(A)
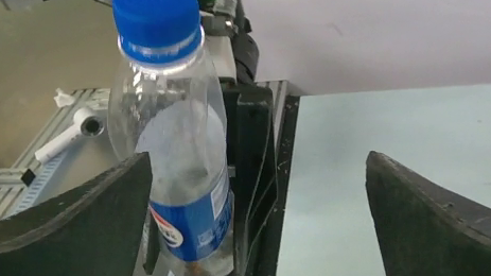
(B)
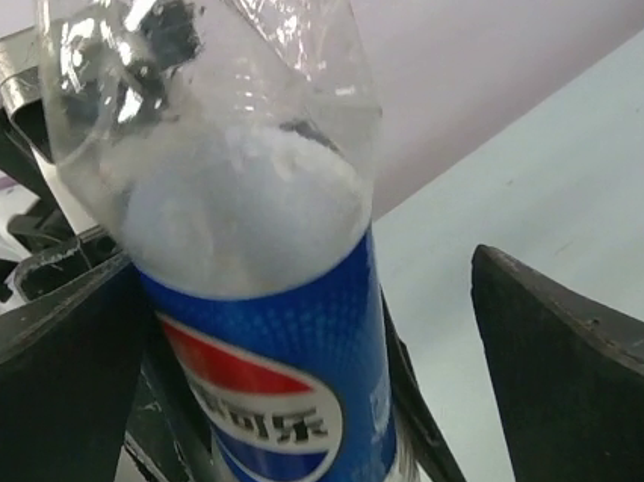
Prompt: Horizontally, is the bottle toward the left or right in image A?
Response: Left.

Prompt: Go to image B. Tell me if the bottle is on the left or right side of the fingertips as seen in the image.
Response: Left.

